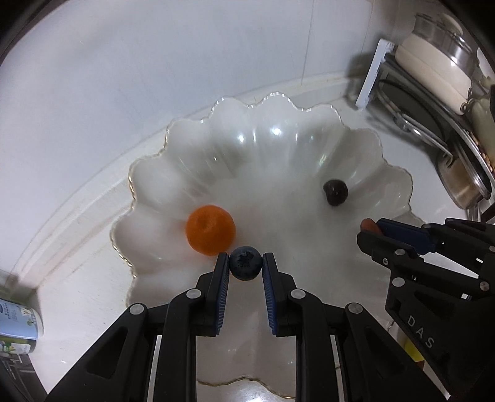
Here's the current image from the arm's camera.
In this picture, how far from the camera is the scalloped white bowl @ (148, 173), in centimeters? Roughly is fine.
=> 16
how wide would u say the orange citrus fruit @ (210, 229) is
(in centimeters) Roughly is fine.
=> 5
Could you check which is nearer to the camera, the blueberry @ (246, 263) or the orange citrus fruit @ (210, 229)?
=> blueberry
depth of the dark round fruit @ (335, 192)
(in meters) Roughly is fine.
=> 0.19
